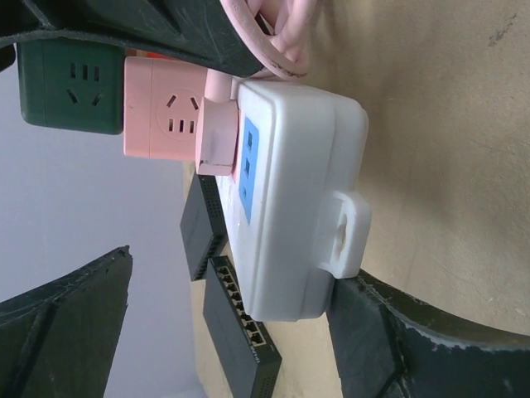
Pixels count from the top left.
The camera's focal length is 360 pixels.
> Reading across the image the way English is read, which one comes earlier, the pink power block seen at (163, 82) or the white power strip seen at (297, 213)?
the pink power block
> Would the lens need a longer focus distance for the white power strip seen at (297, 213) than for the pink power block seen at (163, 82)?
no
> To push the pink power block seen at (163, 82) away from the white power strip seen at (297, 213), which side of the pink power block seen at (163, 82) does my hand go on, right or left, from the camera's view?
right
